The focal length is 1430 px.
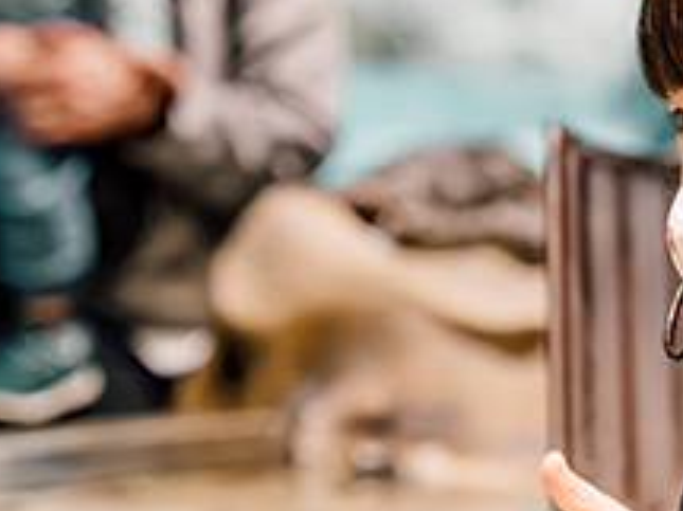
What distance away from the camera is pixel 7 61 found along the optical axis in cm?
401

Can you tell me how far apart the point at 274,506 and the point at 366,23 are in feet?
7.35

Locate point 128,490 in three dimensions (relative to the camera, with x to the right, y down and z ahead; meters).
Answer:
(-0.48, 0.53, 3.19)

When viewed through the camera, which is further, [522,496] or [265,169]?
[265,169]

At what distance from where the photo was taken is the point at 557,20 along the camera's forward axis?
4.87m

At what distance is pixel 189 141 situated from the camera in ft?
13.8

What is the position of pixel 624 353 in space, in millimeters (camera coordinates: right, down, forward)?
(290, 102, 1491)

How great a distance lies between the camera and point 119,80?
4.09 metres

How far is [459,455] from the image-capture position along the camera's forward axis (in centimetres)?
374

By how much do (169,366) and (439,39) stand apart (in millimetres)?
1432

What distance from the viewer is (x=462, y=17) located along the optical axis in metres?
4.83

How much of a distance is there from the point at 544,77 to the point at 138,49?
4.78ft

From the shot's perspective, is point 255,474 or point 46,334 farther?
point 46,334

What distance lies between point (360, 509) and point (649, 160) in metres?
1.48

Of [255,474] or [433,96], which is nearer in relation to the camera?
[255,474]

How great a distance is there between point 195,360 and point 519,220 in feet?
3.41

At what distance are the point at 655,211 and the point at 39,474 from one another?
2.18m

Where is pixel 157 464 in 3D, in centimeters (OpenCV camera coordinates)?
(-46, 53, 357)

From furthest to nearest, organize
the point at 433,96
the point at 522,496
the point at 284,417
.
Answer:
the point at 433,96 > the point at 284,417 > the point at 522,496

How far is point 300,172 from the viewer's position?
4.32 metres

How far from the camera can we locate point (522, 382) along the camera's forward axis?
3857 mm

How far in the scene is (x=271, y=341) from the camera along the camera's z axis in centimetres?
408

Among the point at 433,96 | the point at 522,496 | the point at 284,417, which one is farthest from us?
the point at 433,96
